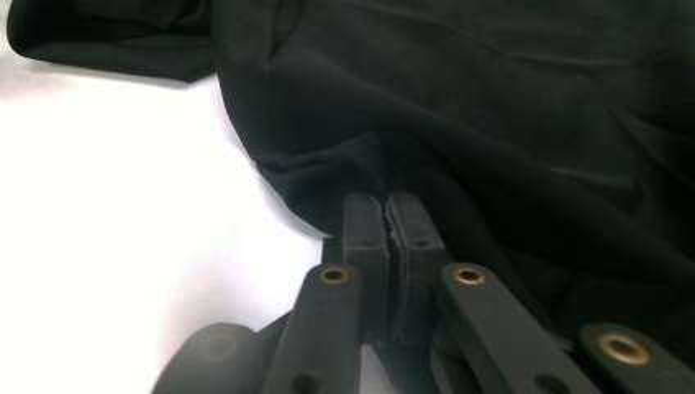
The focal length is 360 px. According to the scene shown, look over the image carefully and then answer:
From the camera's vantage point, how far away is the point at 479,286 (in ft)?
0.211

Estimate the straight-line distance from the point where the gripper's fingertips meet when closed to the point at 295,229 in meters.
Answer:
0.025

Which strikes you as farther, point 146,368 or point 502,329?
point 146,368

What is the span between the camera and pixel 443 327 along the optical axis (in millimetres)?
68

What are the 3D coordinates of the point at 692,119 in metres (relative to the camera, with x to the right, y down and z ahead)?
(0.099, -0.022, 0.102)

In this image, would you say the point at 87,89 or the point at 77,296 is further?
the point at 87,89

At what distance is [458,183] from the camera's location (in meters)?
0.101

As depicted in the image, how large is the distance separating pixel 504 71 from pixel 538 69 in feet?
0.041

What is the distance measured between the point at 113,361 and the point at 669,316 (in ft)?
0.496

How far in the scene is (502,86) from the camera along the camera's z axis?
0.128m

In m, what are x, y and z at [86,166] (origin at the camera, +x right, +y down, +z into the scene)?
(-0.105, -0.012, 0.142)

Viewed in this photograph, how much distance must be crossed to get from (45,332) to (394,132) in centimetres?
12.8

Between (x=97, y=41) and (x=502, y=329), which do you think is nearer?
(x=502, y=329)

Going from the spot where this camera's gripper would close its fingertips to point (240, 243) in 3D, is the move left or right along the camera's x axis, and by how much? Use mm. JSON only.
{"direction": "left", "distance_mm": 45}

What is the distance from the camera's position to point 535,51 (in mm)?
135

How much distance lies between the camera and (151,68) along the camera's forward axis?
0.163 metres

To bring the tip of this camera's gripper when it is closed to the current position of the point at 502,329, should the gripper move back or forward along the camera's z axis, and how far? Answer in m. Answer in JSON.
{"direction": "back", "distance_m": 0.058}

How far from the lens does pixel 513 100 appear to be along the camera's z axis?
0.405ft

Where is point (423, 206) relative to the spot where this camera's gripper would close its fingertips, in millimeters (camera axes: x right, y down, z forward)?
(13, -4, -13)

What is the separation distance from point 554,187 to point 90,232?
0.501 feet

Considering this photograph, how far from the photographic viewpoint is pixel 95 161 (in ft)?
0.470

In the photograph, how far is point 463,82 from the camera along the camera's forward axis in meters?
0.133

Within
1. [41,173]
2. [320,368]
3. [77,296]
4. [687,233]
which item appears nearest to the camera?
[320,368]

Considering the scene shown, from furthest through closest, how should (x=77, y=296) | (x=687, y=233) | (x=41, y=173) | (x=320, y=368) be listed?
1. (x=41, y=173)
2. (x=77, y=296)
3. (x=687, y=233)
4. (x=320, y=368)

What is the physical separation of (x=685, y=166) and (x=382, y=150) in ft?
0.275

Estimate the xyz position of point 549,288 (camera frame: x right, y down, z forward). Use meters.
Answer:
(0.054, 0.024, 0.094)

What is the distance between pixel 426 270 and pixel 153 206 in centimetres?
10.6
